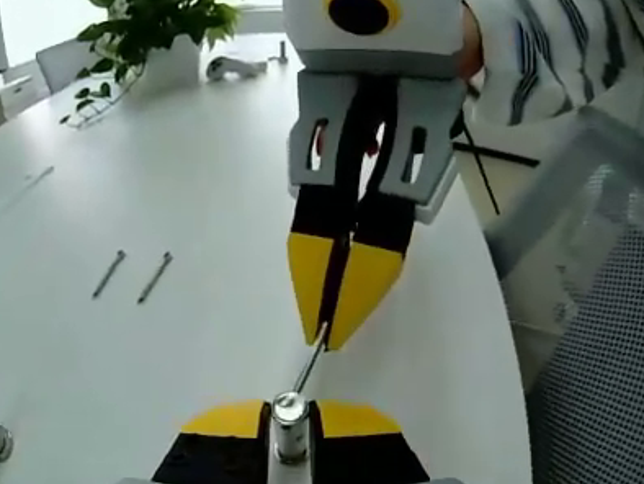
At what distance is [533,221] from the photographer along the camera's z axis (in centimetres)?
26.3

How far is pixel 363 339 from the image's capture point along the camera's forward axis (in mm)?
213

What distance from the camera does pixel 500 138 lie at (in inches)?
82.99

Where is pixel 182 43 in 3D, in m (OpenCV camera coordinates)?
(-0.304, -0.456, 0.646)

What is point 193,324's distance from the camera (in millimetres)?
213

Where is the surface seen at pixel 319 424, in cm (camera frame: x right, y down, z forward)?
(0.0, 5.5, 9.4)

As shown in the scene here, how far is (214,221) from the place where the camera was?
0.986 feet

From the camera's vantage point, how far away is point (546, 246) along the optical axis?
0.26 metres

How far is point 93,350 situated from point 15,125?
91.1cm

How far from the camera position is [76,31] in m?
2.13

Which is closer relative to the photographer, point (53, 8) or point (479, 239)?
point (479, 239)

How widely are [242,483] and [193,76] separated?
85.6cm

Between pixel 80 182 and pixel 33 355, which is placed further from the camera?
pixel 80 182

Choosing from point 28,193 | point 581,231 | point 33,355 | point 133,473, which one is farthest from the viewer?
point 28,193

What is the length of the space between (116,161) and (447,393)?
0.46 meters

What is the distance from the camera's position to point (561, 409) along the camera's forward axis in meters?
0.18

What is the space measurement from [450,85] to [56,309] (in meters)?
0.30

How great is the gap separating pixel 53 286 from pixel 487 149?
250.0 centimetres

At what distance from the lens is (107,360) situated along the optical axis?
183mm

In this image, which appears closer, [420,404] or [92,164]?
[420,404]

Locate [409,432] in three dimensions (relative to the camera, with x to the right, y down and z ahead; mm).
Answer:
(50, 103, 165)

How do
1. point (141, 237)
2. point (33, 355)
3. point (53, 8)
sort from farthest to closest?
point (53, 8) > point (141, 237) > point (33, 355)

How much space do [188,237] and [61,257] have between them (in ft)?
0.43
